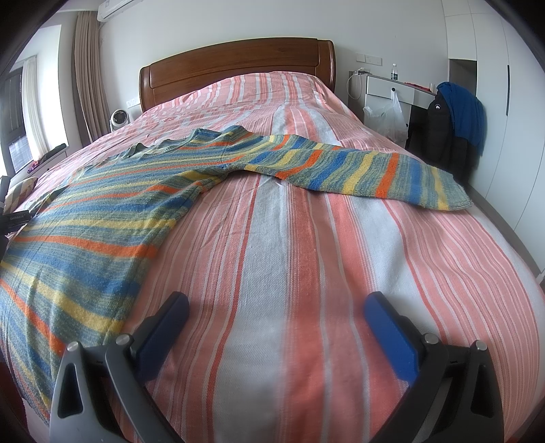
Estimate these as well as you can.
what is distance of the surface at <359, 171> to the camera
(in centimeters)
17.4 cm.

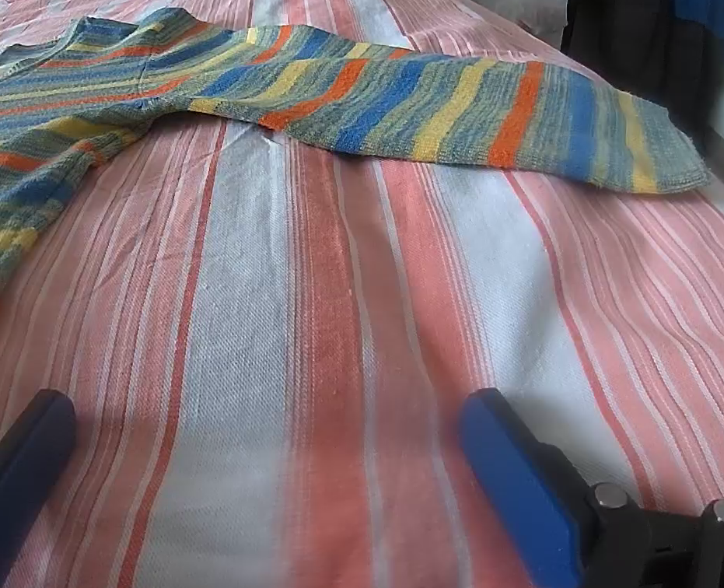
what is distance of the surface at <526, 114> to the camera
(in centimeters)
17.5 cm.

